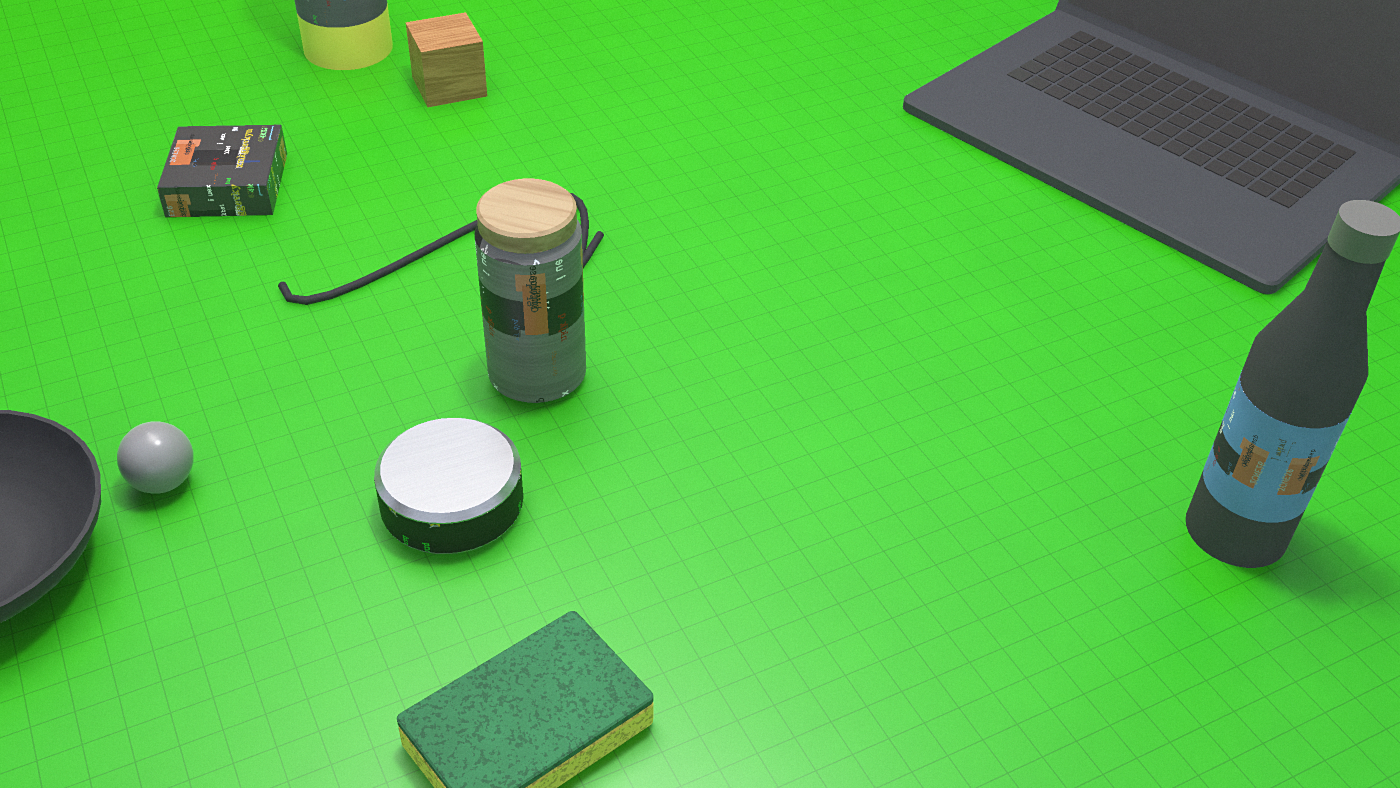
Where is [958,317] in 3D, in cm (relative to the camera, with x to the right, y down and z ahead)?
(18.1, -5.4, 99.7)

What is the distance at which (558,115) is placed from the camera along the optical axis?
1172 mm

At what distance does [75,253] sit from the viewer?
3.349 ft

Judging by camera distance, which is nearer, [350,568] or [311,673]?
[311,673]

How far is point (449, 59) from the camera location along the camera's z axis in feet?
3.785

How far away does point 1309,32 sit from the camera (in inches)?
45.86

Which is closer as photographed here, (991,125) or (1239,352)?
(1239,352)

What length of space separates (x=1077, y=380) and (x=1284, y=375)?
213 millimetres

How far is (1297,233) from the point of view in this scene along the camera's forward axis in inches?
41.78

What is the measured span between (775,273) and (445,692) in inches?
16.75

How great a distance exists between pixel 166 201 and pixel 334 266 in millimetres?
141

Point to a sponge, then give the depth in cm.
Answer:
[529,713], 72.0 cm

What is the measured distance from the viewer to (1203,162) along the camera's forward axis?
1.125 meters

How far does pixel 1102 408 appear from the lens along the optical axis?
3.063 ft

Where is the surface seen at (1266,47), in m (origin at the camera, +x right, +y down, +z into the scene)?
(0.473, -0.289, 1.190)

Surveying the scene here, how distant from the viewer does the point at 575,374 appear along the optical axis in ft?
3.005

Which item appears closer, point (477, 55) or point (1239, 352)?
point (1239, 352)

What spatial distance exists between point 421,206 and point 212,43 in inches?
12.44
